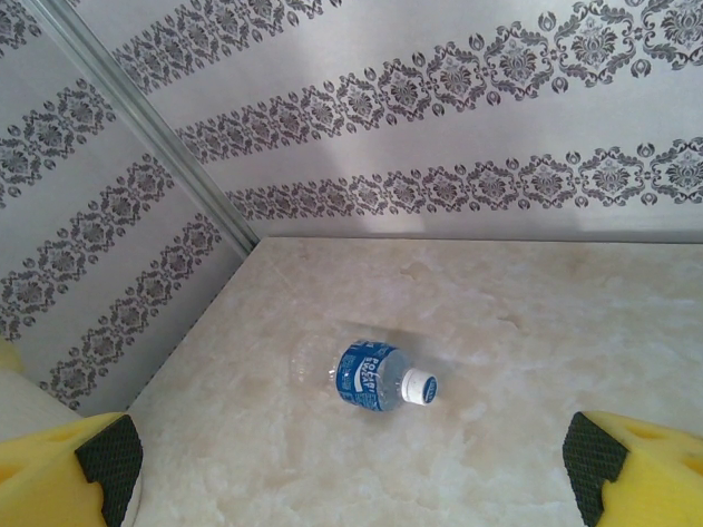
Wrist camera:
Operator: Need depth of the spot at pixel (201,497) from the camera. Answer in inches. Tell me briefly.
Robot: From the viewpoint of this photo, the spot at pixel (201,497) is 18.7 inches away.
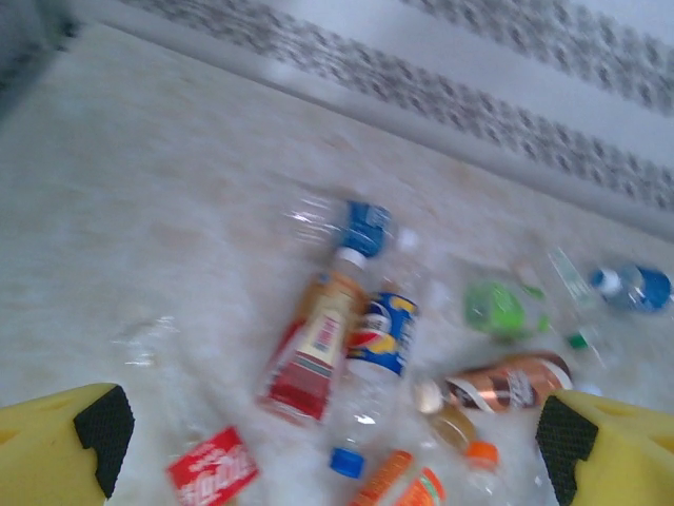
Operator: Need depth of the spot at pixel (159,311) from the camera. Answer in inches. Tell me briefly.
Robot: From the viewpoint of this photo, the spot at pixel (159,311) is 16.2 inches away.
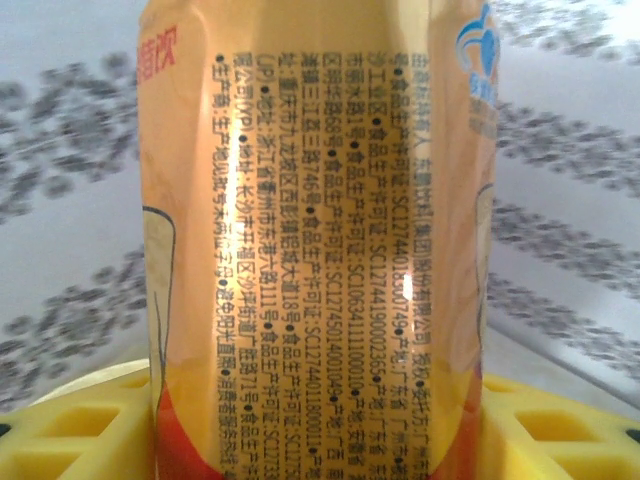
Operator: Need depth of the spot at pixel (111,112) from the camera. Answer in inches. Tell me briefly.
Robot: From the viewpoint of this photo, the spot at pixel (111,112) is 9.5 inches away.
